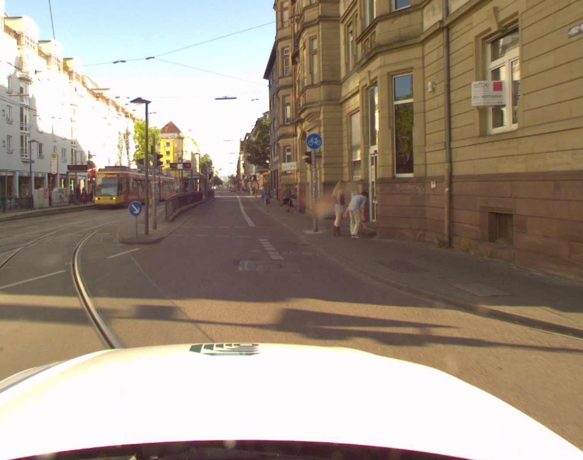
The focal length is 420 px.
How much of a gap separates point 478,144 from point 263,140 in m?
55.3

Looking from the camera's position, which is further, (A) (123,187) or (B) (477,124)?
(A) (123,187)

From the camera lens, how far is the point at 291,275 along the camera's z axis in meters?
7.29

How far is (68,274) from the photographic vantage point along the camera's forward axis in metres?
6.32

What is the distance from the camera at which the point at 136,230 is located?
13561mm

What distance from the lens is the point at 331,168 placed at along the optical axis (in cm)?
2035

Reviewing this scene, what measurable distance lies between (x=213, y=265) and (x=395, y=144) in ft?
23.9

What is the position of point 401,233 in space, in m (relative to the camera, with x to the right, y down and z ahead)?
(2.92, 0.05, 12.56)

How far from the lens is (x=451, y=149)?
11039 mm

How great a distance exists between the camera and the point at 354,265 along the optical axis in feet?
29.4

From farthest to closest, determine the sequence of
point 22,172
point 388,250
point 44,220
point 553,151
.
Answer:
point 22,172 > point 44,220 > point 388,250 > point 553,151

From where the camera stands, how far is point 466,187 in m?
10.4

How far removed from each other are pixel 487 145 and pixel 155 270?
7351 mm

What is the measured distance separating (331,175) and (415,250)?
10.6m

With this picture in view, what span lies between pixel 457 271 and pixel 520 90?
3617 millimetres

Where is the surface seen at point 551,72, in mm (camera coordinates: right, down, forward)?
(4306, -2681, 7815)

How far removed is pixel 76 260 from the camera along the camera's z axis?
7.62 metres

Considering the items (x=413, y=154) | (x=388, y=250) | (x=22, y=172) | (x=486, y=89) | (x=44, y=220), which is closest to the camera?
(x=486, y=89)

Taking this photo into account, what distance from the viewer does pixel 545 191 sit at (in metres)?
8.03

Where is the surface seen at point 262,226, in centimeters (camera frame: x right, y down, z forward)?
(-138, -16, 1833)

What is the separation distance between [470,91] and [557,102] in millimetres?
2207

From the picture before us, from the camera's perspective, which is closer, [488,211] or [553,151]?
[553,151]

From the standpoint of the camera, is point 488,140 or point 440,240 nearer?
point 488,140
